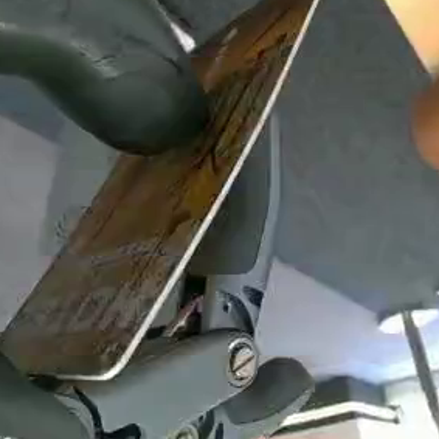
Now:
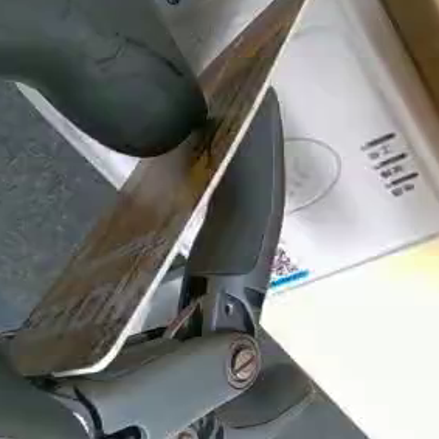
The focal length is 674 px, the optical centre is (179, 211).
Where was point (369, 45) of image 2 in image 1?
out of view
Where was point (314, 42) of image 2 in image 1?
out of view
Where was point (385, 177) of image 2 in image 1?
out of view
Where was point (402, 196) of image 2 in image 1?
out of view
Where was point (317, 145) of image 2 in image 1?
out of view
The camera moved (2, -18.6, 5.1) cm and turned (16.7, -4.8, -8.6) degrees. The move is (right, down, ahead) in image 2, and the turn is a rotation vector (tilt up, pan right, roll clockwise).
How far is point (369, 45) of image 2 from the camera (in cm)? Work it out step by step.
Match in image 1: out of view, so can't triangulate
Estimated depth ≈ 15.4 cm
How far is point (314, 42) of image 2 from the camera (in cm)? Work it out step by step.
Match in image 1: out of view, so can't triangulate
Estimated depth ≈ 15.3 cm
